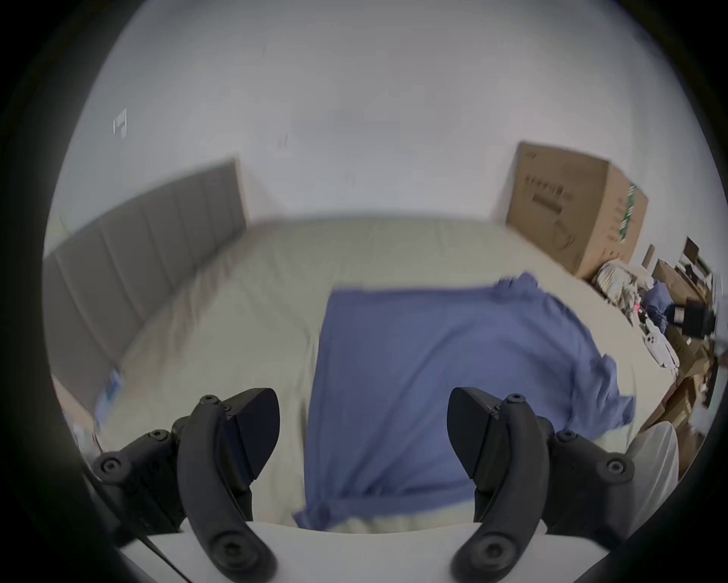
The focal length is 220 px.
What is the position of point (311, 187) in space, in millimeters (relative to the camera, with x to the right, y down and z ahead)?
(-254, -500, 934)

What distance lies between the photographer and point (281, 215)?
0.98 m

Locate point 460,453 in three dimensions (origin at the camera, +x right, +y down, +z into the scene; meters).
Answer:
(0.046, 0.077, 0.078)

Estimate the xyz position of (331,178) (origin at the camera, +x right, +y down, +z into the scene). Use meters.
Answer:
(-0.153, -0.533, 0.911)

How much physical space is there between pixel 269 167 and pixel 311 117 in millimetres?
302

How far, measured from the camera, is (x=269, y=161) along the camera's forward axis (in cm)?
81.5

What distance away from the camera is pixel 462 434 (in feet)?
0.27

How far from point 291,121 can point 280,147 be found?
0.13m

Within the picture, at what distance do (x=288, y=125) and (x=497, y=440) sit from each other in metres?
1.11

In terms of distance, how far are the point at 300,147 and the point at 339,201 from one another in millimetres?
326

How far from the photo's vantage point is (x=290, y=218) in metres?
1.01

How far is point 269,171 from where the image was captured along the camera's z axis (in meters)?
0.84

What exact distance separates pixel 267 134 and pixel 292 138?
11.7 centimetres

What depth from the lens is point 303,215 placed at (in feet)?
3.31

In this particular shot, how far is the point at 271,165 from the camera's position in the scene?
2.722ft

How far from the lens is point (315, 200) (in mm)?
972

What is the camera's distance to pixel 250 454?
0.210ft
